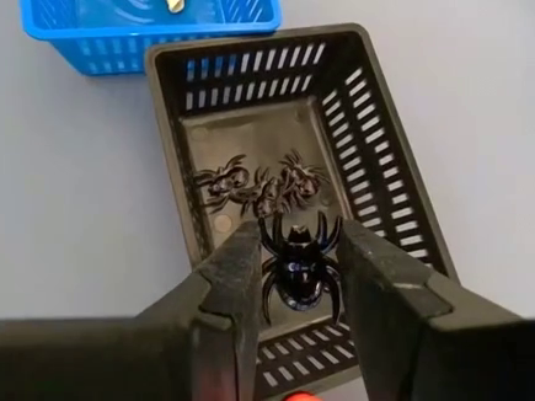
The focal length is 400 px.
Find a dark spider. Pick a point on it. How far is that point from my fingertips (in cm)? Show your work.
Where the fingertips would meet: pixel (298, 247), depth ≈ 10.9 cm
Dark spider: pixel (226, 180), depth ≈ 22.3 cm
Forward = object depth - fingertip depth = 22.3 - 10.9 = 11.4 cm
Right of the fingertips ≈ -2.9 cm
Down from the fingertips ≈ -1.8 cm
Distance = √(forward² + right² + down²) = √(11.4² + (-2.9)² + (-1.8)²) = 11.9 cm
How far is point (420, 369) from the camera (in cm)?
6.2
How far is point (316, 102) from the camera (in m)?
0.243
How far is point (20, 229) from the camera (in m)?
0.194
